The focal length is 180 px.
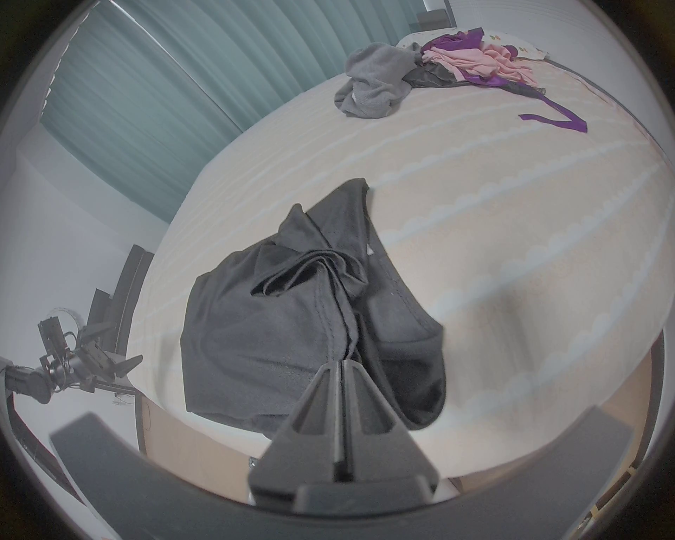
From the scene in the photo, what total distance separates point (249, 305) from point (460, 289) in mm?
187

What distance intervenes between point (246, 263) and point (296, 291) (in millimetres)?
88

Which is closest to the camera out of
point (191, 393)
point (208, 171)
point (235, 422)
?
point (235, 422)

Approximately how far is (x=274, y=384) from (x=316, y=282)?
3.57 inches

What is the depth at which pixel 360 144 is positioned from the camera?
0.251 meters

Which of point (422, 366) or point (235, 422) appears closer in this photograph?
point (422, 366)

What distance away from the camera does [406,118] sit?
0.238 metres

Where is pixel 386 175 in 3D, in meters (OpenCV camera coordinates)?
(0.059, -0.112, 0.197)

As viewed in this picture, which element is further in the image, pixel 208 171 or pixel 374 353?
pixel 208 171

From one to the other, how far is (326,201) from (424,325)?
155 millimetres

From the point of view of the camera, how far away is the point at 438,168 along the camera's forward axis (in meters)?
0.171

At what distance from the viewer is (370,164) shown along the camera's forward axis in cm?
21.8

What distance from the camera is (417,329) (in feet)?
0.397

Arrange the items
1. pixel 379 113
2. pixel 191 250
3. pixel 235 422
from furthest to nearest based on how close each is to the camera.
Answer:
1. pixel 191 250
2. pixel 379 113
3. pixel 235 422

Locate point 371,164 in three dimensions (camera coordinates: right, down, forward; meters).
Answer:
(0.045, -0.139, 0.218)

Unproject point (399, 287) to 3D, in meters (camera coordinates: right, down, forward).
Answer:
(0.050, 0.014, 0.140)

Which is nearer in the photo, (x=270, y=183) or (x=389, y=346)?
(x=389, y=346)

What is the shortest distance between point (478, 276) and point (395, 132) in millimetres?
245

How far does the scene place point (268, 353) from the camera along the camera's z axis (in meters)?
0.141

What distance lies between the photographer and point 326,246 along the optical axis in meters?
0.172

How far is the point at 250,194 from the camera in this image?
34.5 centimetres

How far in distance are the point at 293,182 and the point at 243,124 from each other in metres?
1.487

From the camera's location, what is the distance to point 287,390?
121 mm
